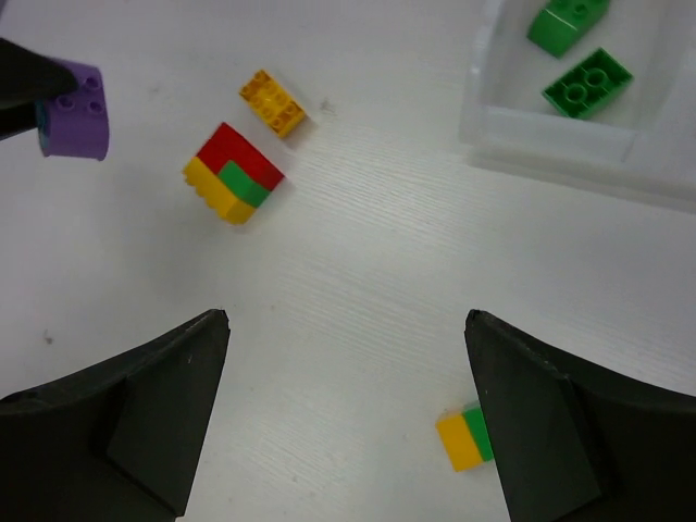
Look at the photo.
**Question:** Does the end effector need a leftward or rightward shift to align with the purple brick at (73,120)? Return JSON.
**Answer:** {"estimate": "left"}

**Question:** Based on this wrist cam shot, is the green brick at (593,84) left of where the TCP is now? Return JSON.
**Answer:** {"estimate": false}

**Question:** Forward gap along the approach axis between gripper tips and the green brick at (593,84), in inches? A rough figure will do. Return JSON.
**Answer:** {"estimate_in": 8}

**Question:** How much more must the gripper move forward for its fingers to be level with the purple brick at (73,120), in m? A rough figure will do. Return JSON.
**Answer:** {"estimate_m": 0.14}

